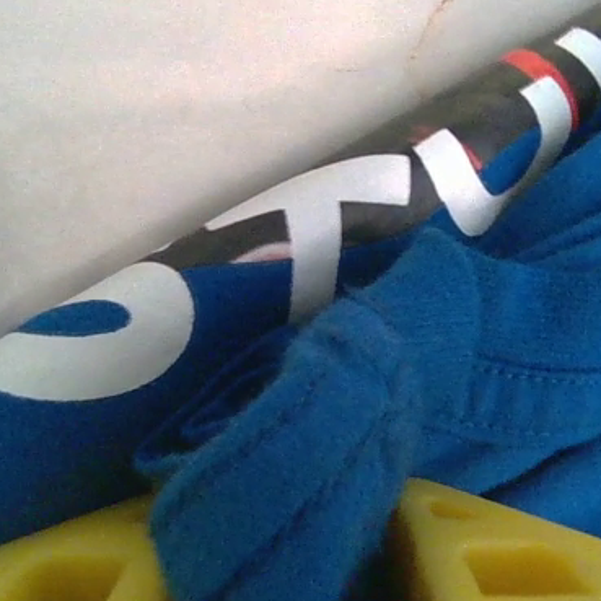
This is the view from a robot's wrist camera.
gripper tip distance to the blue cloth @ 491,364: 35mm
